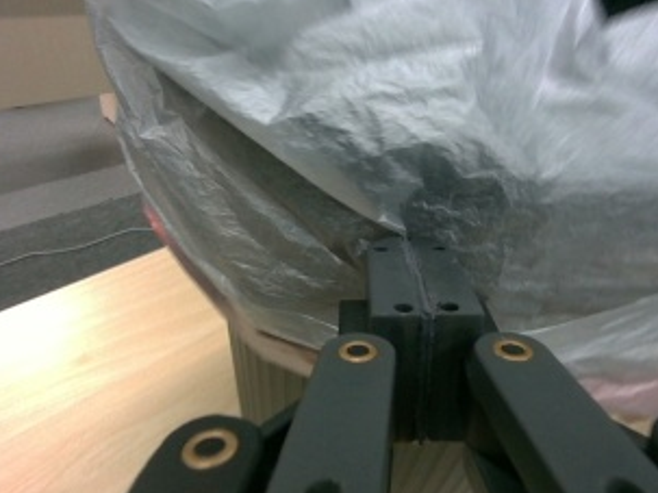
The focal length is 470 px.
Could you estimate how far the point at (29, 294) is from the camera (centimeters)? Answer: 123.4 cm.
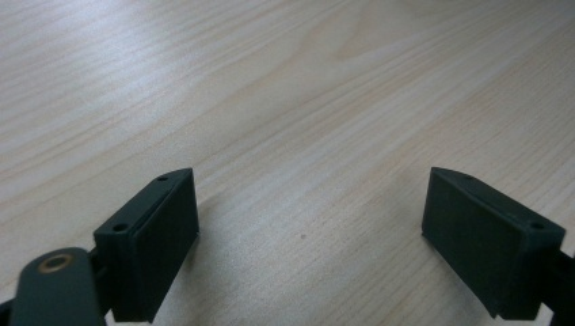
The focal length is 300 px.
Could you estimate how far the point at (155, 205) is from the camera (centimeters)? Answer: 6.8 cm.
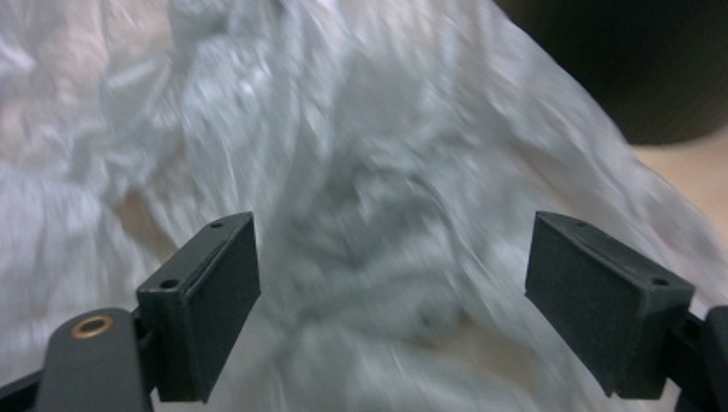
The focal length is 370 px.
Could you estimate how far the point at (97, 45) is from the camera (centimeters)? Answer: 26.9 cm.
